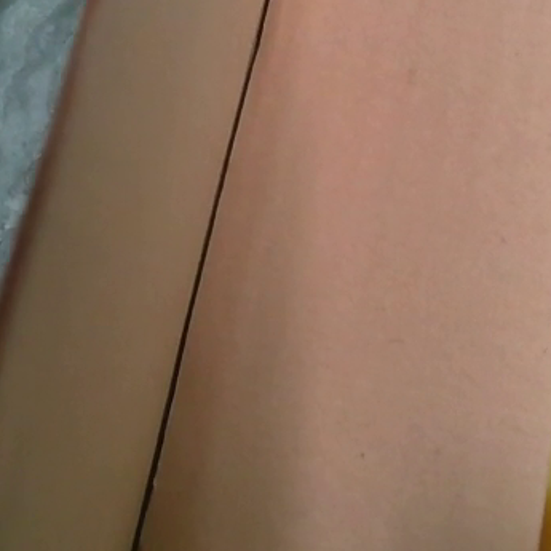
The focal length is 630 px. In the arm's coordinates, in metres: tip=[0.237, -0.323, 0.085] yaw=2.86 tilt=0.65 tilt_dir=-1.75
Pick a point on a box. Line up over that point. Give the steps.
Box: pixel (396, 253)
Going straight down, the gripper lands at: (332, 473)
Offset right in the image: about 0.010 m
Offset up in the image: about 0.027 m
Image right, in the arm's axes = (cos(yaw), sin(yaw)) = (cos(2.86), sin(2.86)) = (-0.961, 0.278)
Image up, in the arm's axes = (-sin(yaw), cos(yaw)) = (-0.278, -0.961)
Move = offset right * image right + offset up * image up = 0.010 * (-0.961, 0.278) + 0.027 * (-0.278, -0.961) = (-0.017, -0.023) m
New position = tip + move = (0.237, -0.323) + (-0.017, -0.023) = (0.220, -0.346) m
Distance to move = sqrt((-0.017)^2 + (-0.023)^2) = 0.029 m
Lined up to begin with (within 0.02 m)? 0.029 >= 0.02, so no
